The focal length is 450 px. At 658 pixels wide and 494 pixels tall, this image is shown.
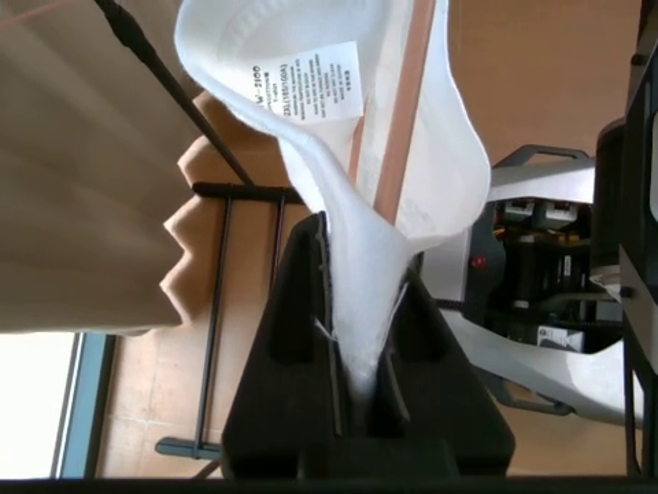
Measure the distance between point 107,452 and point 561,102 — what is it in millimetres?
1682

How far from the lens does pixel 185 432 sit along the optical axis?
1.242m

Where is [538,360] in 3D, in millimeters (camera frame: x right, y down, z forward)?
(461, 251, 1002)

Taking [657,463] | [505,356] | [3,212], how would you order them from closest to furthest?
[657,463], [3,212], [505,356]

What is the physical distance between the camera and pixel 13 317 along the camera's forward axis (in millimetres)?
683

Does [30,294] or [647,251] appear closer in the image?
[647,251]

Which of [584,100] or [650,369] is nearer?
[650,369]

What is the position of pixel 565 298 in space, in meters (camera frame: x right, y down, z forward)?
(0.503, 0.110, 0.969)

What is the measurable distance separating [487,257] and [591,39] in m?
0.826

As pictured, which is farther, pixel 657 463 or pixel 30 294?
pixel 30 294

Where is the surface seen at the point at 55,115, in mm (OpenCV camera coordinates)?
(-492, -236, 767)

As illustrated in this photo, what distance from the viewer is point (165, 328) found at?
4.269 feet

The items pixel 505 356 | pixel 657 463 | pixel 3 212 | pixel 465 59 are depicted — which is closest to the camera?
pixel 657 463

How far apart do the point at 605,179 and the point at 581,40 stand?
1.091 m

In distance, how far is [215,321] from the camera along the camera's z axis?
128.6 cm

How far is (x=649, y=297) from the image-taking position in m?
0.379

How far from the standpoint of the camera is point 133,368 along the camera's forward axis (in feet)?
4.241

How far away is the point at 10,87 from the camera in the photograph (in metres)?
0.655

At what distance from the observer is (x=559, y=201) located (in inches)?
41.95

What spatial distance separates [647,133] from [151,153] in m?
1.046

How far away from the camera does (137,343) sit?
1.303 m

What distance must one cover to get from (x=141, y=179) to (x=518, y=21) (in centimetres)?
121.4

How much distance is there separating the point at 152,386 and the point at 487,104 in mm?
1305
